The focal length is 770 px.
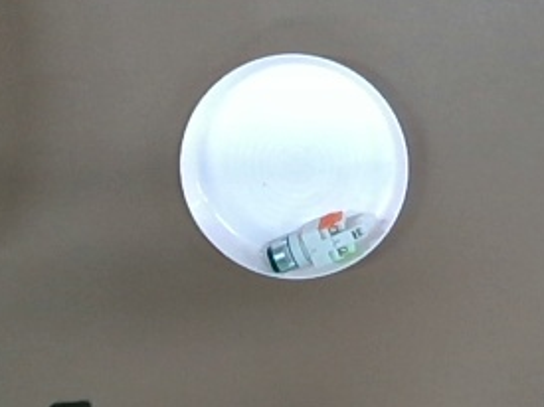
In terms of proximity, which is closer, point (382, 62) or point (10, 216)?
point (382, 62)

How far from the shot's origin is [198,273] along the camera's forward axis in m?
0.672

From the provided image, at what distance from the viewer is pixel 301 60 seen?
60.4 cm

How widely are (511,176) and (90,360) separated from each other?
0.397 metres

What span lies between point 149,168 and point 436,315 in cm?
27.1

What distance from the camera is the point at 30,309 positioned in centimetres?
70.3

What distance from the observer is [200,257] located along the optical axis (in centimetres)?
66.9

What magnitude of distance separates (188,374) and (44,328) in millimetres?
132

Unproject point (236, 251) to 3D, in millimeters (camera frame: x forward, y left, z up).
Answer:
(647, 28, -39)

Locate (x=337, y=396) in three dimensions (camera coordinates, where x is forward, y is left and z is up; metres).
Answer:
(0.677, -0.058, -0.166)

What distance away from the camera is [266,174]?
638 mm

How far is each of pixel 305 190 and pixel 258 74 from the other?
10.3cm

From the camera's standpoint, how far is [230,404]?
69.5cm

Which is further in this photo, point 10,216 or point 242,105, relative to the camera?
point 10,216

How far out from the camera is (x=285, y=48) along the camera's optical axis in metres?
0.617

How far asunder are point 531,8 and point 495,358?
29.5 centimetres

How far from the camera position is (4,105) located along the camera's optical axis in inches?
26.20

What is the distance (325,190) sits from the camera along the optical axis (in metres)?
0.634

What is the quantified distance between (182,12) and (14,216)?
8.98 inches

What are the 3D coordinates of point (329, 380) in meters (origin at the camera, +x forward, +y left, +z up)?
(0.675, -0.051, -0.152)

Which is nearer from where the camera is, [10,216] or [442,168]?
[442,168]
